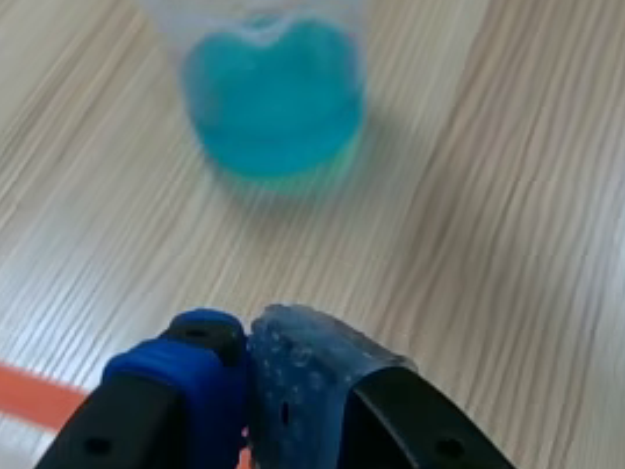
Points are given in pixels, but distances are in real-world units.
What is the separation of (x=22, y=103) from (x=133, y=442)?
1.314ft

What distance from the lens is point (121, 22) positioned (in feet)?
1.591

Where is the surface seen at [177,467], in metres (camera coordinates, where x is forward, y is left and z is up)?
(0.088, 0.013, -0.023)

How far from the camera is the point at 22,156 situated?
0.422 meters

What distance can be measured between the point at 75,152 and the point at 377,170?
13.9cm

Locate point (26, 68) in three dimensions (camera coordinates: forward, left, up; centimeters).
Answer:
(46.5, 14.8, 8.6)

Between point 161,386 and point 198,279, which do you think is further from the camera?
point 198,279

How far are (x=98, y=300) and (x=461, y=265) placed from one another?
14.4cm

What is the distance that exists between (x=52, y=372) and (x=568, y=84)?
26.0cm

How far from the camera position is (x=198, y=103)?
14.61 inches

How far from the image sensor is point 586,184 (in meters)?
0.393

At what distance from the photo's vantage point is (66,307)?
1.191ft

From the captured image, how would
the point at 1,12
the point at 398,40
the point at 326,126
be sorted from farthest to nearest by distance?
1. the point at 1,12
2. the point at 398,40
3. the point at 326,126

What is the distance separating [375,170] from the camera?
40.4 cm

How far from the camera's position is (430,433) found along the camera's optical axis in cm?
8.2

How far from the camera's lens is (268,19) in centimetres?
33.4

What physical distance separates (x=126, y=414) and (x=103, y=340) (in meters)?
0.278

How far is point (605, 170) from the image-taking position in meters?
0.399

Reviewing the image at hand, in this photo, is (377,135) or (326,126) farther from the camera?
(377,135)

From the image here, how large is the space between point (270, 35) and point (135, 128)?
119 millimetres

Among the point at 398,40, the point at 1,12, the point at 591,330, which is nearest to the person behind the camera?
the point at 591,330

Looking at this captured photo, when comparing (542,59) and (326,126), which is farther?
(542,59)

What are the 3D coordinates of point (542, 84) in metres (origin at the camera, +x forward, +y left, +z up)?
(0.434, -0.101, 0.066)
